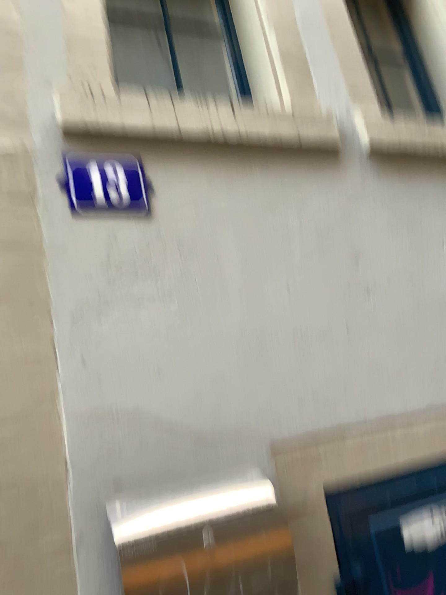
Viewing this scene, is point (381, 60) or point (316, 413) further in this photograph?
point (381, 60)

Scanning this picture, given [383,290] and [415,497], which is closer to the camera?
[415,497]

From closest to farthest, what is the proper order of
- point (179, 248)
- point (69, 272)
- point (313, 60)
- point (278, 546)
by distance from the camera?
point (278, 546)
point (69, 272)
point (179, 248)
point (313, 60)

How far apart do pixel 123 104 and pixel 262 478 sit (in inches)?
41.4

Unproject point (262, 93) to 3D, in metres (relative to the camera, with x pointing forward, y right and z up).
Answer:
(1.71, 0.13, 0.69)

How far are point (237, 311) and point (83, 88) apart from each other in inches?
29.0

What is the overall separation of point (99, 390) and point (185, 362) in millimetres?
218

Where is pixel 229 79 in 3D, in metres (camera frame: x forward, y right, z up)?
(1.87, 0.02, 0.81)

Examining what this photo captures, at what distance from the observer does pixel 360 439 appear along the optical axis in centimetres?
136

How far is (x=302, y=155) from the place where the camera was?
1.58 metres

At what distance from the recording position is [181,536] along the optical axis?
1015 mm

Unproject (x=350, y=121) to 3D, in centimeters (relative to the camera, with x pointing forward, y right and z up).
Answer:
(171, 44, 60)

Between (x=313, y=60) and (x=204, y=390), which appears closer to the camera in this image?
(x=204, y=390)

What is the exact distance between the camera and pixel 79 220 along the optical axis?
4.06 ft

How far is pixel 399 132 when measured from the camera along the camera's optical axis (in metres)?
1.74

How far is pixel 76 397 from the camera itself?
1108mm

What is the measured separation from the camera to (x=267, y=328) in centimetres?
135

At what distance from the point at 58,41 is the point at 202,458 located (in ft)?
3.87

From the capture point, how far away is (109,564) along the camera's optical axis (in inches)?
40.8

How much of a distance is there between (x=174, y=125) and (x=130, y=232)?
1.15 feet

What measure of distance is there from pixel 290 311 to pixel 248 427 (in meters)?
0.35

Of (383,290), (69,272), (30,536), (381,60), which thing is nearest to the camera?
(30,536)

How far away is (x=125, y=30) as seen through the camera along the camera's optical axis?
1.76 m
